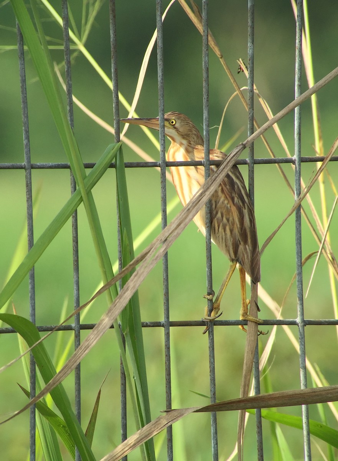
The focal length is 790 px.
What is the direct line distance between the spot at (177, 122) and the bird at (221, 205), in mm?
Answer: 212
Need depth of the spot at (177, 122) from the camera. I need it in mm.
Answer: 1057
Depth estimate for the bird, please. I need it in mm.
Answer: 887
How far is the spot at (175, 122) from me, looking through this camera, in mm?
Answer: 1059
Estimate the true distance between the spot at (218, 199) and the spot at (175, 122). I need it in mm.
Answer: 210
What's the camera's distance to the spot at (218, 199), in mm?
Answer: 886
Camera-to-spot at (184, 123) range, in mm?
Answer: 1053
